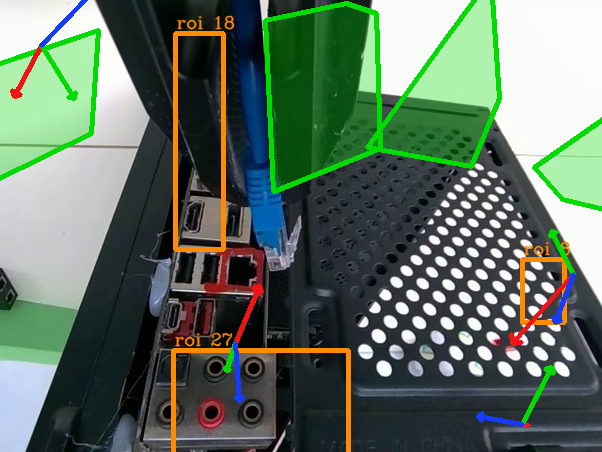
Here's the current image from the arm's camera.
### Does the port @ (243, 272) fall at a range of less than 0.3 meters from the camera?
yes

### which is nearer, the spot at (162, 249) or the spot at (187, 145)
the spot at (187, 145)

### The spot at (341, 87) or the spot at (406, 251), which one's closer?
the spot at (341, 87)

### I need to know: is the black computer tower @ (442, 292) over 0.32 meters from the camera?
no

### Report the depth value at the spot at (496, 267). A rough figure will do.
approx. 0.15 meters

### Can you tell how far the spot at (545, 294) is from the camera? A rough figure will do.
approx. 0.14 meters

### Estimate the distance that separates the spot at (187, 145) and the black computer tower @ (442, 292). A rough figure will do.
approx. 0.11 meters

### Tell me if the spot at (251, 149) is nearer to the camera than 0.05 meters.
no

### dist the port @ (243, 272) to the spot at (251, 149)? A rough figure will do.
approx. 0.07 meters

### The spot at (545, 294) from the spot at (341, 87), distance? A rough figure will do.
approx. 0.13 meters

